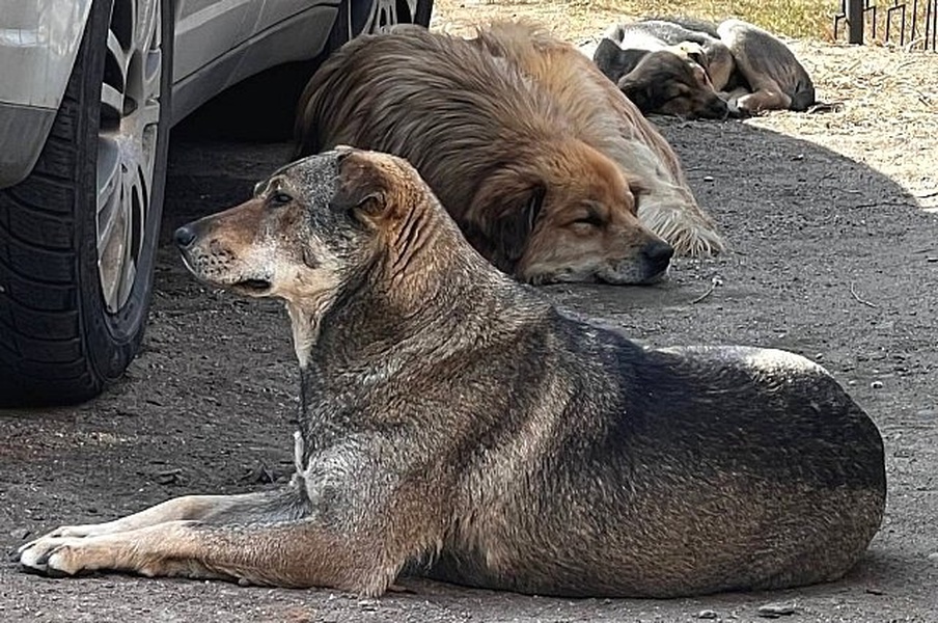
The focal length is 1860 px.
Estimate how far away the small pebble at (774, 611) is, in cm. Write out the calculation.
Endpoints: (757, 611), (795, 611)
Physical size ≈ 8.0 cm
Size in the image = 795 - 757 = 38 px
Depth = focal length × physical size / size in the image = 1860 × 8.0 / 38 = 391.6 cm
